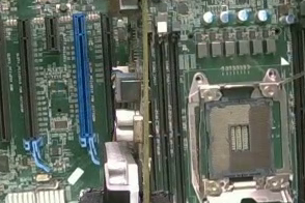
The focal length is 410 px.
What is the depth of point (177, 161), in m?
0.312
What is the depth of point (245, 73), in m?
0.313
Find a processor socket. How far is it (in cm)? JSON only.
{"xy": [239, 133], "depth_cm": 31.4}
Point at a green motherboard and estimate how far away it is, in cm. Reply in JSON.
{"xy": [29, 17], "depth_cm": 30.9}
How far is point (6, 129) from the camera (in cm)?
30.6
